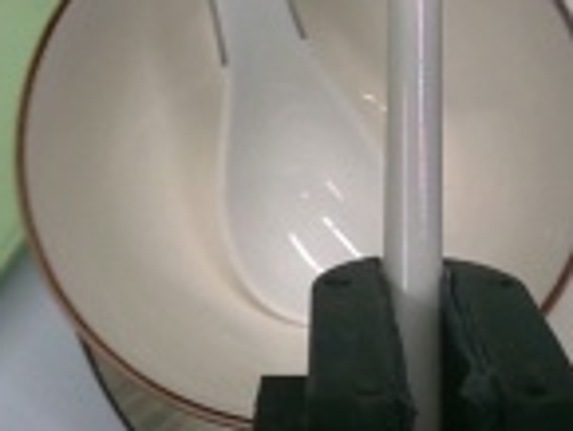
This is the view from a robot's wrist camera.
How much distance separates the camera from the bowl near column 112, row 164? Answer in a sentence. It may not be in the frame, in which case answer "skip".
The bowl near column 112, row 164 lies at roughly 0.193 m from the camera.
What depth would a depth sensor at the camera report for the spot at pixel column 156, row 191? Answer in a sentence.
In this image, the depth of the spot at pixel column 156, row 191 is roughly 0.208 m.
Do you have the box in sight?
no
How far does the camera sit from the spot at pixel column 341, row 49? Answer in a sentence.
In this image, the depth of the spot at pixel column 341, row 49 is roughly 0.206 m.
